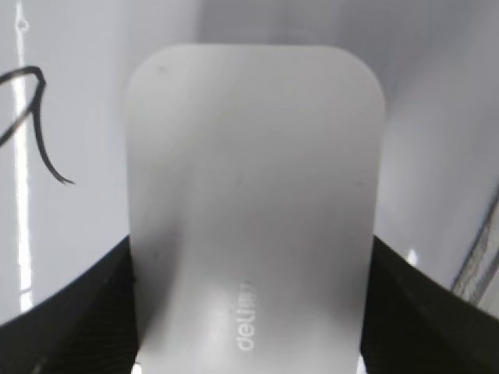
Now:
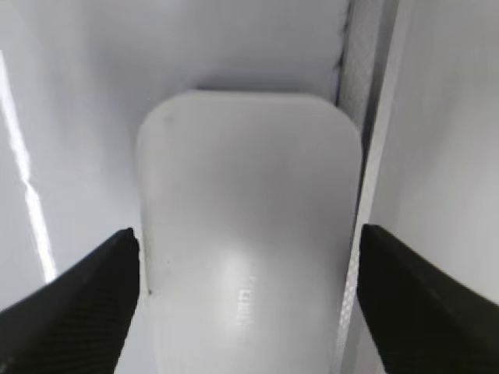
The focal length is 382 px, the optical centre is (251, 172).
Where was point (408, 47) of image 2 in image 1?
out of view
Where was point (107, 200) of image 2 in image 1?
out of view
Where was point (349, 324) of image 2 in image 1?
out of view
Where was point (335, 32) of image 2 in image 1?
out of view
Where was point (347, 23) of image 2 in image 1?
out of view
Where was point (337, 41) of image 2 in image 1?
out of view
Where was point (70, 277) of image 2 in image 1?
on the gripper
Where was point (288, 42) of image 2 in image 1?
out of view
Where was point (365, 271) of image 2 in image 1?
on the gripper
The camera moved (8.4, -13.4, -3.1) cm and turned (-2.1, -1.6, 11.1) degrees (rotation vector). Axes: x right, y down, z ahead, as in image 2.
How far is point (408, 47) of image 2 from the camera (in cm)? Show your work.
In image 1: out of view, so can't triangulate
Depth ≈ 12.8 cm
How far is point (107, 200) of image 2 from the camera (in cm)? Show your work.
In image 1: out of view, so can't triangulate
Depth ≈ 15.0 cm
